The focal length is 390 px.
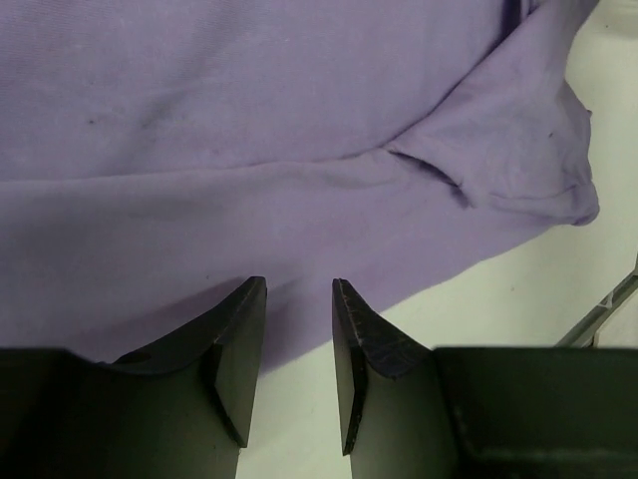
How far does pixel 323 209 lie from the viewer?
17.6cm

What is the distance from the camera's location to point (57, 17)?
10.6 centimetres

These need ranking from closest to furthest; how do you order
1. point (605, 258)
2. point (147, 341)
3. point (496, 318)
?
point (147, 341), point (496, 318), point (605, 258)

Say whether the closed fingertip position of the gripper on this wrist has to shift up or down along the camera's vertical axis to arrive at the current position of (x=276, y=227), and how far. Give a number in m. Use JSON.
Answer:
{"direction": "up", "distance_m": 0.024}

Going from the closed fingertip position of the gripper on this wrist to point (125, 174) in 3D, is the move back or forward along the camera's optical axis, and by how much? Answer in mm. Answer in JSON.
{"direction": "back", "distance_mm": 25}

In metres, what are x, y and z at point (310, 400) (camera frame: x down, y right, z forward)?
(0.081, 0.000, 0.201)

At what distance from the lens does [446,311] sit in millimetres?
262

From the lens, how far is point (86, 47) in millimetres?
111

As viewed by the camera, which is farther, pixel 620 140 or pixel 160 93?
pixel 620 140

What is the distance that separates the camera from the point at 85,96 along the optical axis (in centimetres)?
11.3

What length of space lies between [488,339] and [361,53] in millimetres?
243

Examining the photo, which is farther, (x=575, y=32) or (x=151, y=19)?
(x=575, y=32)

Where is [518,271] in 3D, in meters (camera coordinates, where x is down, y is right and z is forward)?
(0.023, 0.169, 0.316)

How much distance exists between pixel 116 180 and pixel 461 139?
0.169 m

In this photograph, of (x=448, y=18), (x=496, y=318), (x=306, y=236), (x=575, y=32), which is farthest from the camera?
(x=496, y=318)

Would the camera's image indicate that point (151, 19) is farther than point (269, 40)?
No

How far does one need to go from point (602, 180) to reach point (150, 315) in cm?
43.7

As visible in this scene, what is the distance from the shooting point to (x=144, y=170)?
127 millimetres

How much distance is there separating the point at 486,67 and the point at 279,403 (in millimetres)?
203

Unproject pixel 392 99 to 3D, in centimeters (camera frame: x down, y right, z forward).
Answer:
(-6.9, 3.9, 18.6)

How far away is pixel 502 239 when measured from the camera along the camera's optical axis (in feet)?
0.893

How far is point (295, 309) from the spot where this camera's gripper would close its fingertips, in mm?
34

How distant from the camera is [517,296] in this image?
1.065 feet

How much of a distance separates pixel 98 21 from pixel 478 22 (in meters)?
0.188

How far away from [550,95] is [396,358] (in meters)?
0.231

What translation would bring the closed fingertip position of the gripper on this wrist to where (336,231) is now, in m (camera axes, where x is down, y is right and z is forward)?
(-0.022, 0.017, 0.034)

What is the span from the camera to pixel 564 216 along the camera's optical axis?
0.294 m
